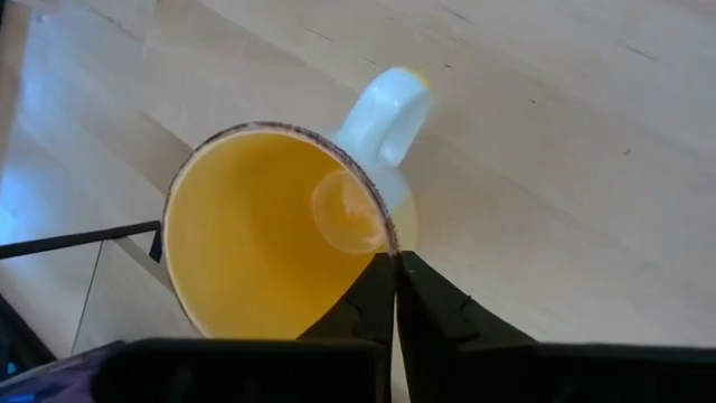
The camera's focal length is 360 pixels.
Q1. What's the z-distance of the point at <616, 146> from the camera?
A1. 166 mm

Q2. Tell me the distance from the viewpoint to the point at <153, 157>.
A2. 289 mm

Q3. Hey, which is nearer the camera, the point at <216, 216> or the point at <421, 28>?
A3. the point at <216, 216>

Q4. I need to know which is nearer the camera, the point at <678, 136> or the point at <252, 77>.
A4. the point at <678, 136>

